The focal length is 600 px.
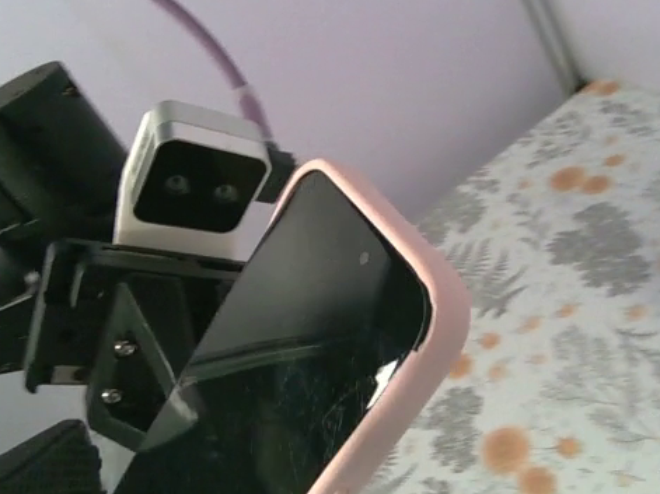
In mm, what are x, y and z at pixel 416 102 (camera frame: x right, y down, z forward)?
(113, -186, 770)

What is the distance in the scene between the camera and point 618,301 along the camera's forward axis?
1.694 feet

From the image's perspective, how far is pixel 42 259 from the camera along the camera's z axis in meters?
0.31

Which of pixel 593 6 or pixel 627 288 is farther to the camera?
pixel 593 6

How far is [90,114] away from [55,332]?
116mm

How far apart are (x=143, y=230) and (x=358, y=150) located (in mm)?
568

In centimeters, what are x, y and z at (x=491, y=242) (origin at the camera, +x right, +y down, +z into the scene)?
(18.2, -0.5, 66.8)

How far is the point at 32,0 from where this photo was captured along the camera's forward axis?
61.7cm

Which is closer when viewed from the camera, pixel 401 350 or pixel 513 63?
pixel 401 350

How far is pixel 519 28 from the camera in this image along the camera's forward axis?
2.497ft

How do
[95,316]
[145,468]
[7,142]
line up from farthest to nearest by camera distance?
1. [7,142]
2. [95,316]
3. [145,468]

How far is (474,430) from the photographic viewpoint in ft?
1.70

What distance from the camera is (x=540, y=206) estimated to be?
66.0 cm

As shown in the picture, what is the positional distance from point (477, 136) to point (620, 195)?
25.4 centimetres

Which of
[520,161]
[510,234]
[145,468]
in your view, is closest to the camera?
[145,468]

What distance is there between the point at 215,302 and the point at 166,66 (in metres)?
0.51

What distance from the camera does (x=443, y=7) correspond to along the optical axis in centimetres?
72.4

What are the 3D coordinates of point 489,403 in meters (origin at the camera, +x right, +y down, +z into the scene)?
(0.143, 0.140, 0.528)

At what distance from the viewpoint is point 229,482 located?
154mm

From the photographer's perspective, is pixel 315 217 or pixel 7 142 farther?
pixel 7 142

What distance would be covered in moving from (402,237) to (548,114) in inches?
30.68

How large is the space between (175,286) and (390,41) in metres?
0.58

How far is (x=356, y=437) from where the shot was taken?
0.12 m
